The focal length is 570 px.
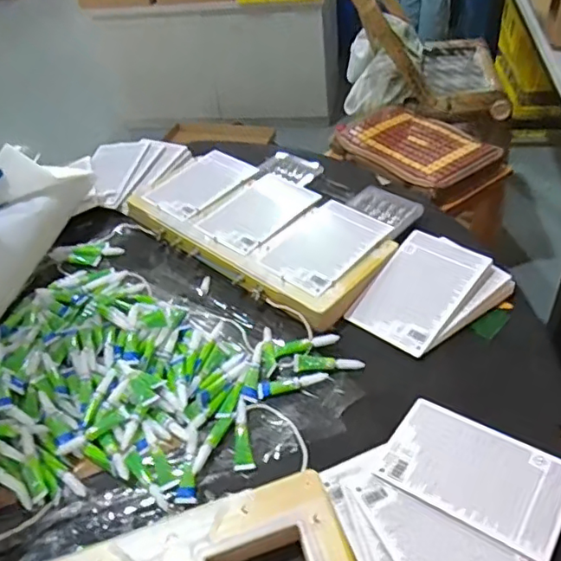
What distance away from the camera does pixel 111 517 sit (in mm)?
570

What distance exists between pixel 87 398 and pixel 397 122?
1.02 meters

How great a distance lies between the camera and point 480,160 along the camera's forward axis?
123.2cm

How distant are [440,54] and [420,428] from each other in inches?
59.61

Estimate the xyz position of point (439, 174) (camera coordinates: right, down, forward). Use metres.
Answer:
(0.340, -0.227, 1.211)

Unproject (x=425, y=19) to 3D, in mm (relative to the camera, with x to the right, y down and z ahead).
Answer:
(675, -1215, 2637)

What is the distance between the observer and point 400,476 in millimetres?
557

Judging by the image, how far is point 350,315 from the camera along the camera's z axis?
72.7cm

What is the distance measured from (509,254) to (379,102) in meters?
0.74

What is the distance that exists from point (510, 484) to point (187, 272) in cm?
50.6

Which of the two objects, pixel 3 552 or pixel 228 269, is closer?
pixel 3 552

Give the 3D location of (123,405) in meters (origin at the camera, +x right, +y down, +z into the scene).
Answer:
(-0.177, 0.141, 0.636)

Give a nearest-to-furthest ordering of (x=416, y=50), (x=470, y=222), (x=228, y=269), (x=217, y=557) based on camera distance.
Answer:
1. (x=217, y=557)
2. (x=228, y=269)
3. (x=470, y=222)
4. (x=416, y=50)

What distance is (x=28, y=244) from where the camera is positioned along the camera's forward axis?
31.33 inches

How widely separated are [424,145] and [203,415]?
0.91 metres

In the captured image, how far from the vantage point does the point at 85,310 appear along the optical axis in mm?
761

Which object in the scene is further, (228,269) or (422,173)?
(422,173)

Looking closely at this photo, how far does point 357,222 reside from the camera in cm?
82.5

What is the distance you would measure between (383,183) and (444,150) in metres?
0.40

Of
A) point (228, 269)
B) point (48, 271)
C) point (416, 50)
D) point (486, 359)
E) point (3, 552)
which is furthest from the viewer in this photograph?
point (416, 50)

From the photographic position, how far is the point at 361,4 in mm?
1370

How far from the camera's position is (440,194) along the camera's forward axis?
117.4cm

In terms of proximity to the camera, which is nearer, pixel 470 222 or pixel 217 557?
pixel 217 557
